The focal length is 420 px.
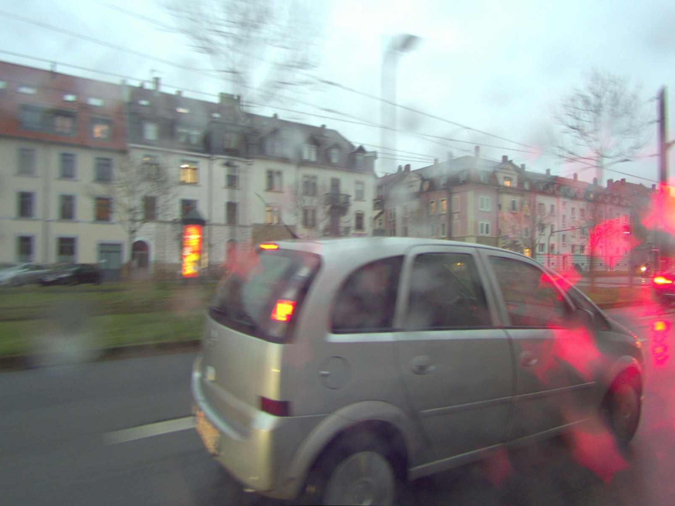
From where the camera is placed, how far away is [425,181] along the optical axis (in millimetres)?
66637

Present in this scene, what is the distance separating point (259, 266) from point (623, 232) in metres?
52.9

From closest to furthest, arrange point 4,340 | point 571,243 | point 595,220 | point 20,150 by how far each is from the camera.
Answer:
1. point 4,340
2. point 595,220
3. point 20,150
4. point 571,243

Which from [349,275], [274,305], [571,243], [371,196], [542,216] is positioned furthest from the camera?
[571,243]

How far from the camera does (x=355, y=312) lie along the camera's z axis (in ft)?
7.54

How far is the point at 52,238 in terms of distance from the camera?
108ft

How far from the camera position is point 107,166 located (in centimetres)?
3511

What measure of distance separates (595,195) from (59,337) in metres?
17.0

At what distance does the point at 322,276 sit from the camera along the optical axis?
2.12 metres

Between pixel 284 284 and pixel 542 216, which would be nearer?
pixel 284 284

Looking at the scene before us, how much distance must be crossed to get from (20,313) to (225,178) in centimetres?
3173

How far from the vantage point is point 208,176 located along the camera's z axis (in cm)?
3955

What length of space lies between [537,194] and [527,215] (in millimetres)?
4316

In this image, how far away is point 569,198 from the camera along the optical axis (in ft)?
237

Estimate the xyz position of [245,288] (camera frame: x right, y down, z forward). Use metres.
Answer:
(-0.44, 0.16, 1.97)

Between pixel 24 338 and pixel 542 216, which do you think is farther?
pixel 542 216

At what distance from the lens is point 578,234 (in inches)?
2902

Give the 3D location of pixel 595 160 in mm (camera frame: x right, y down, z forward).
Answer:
(9775, -3352, 15853)

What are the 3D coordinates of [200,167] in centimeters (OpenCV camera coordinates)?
(-1300, -777, 3922)

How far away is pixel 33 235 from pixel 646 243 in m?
57.1

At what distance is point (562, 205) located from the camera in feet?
232

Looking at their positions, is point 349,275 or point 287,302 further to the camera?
point 349,275

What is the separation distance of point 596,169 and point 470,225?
4389cm
